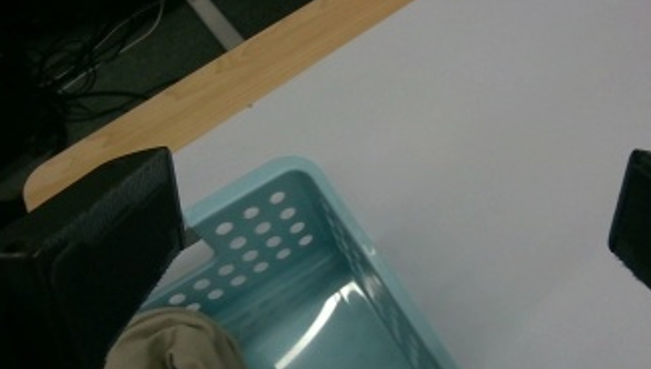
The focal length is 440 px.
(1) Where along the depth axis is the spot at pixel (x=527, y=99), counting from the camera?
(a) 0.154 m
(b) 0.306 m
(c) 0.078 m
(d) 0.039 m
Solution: b
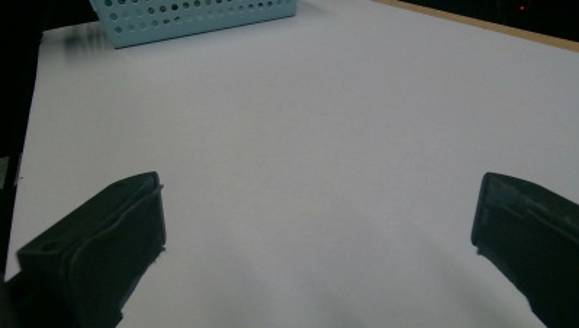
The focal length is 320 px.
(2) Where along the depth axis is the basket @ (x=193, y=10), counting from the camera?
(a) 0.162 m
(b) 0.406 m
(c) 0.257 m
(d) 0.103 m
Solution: b
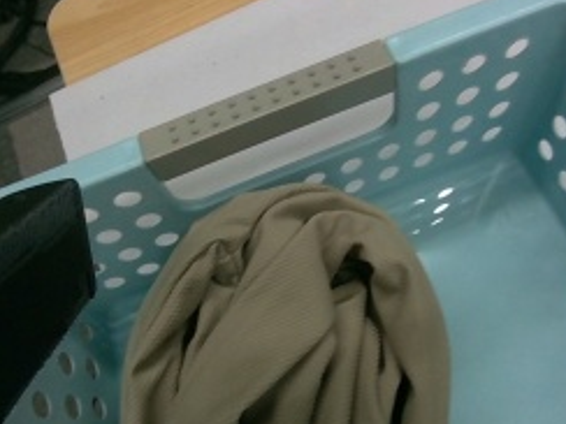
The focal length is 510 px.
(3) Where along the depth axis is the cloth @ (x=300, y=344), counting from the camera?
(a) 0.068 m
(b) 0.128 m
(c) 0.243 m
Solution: b
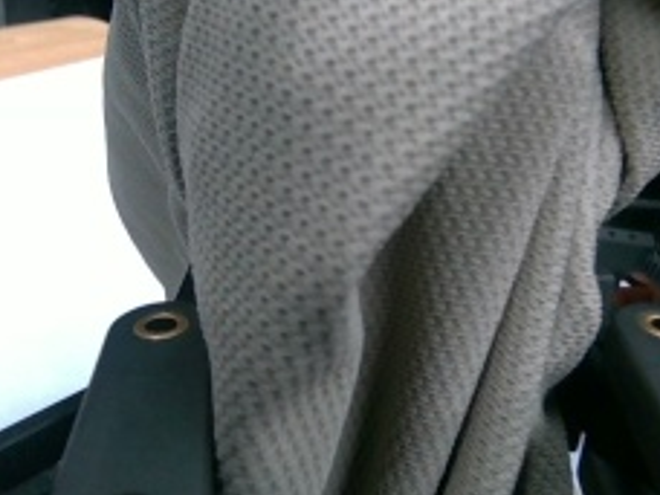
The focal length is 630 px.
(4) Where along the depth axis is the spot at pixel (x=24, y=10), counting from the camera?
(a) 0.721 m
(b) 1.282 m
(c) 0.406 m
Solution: b
